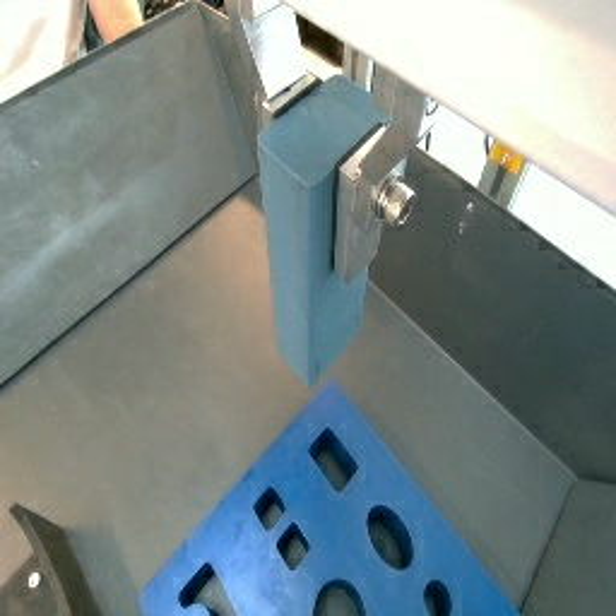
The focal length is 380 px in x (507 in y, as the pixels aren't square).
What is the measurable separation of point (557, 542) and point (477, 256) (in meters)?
0.224

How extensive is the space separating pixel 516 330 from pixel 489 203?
0.106 metres

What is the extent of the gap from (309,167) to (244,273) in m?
0.419

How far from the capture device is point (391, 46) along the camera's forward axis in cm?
7.5

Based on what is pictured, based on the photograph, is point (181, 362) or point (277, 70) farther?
point (181, 362)

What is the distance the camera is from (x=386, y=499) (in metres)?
0.345

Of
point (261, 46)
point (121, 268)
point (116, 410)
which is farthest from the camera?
point (121, 268)

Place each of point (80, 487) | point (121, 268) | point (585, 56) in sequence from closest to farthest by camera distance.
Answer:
point (585, 56) → point (80, 487) → point (121, 268)

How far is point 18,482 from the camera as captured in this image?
1.321 feet

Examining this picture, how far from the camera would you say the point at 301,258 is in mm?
134

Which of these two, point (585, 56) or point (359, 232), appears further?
point (359, 232)

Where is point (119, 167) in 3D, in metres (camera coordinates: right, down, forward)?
(-0.233, -0.135, 0.478)

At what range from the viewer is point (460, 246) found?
0.403 meters

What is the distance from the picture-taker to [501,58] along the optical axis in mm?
63

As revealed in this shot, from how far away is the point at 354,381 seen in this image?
452mm

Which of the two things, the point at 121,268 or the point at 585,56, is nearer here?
the point at 585,56

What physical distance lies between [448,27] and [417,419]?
40.1 cm

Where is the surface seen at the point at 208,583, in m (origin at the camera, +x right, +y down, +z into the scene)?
(-0.087, 0.194, 0.349)

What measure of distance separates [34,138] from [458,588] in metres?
0.545

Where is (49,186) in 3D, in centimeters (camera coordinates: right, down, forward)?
(-29.5, -10.7, 43.5)

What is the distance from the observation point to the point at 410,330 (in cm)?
48.2

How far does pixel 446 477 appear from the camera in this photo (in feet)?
1.314

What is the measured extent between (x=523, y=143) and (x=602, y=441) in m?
0.411
